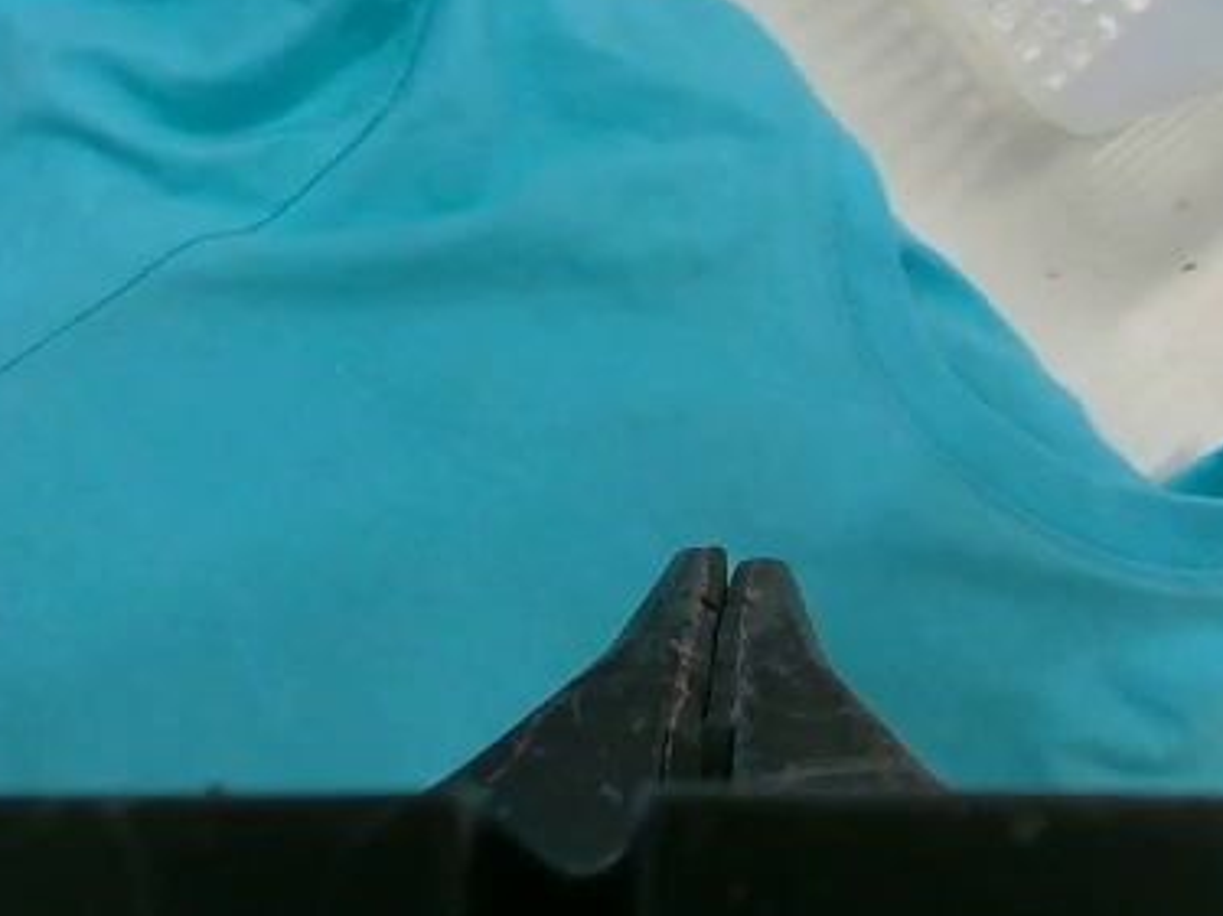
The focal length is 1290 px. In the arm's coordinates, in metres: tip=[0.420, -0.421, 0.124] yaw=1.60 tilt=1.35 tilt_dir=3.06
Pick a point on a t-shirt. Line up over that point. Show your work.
T-shirt: at (301, 268)
Where the gripper would land: (503, 748)
Offset right in the picture: about -0.050 m
Offset up in the picture: about 0.085 m
Picture right, in the arm's axes = (cos(yaw), sin(yaw)) = (cos(1.60), sin(1.60)) = (-0.029, 1.000)
Picture up, in the arm's axes = (-sin(yaw), cos(yaw)) = (-1.000, -0.029)
Move = offset right * picture right + offset up * picture up = -0.050 * (-0.029, 1.000) + 0.085 * (-1.000, -0.029) = (-0.084, -0.052) m
New position = tip + move = (0.420, -0.421) + (-0.084, -0.052) = (0.336, -0.473) m
Distance to move = sqrt((-0.084)^2 + (-0.052)^2) = 0.099 m
Lined up before the move (within 0.02 m)? 0.099 >= 0.02, so no
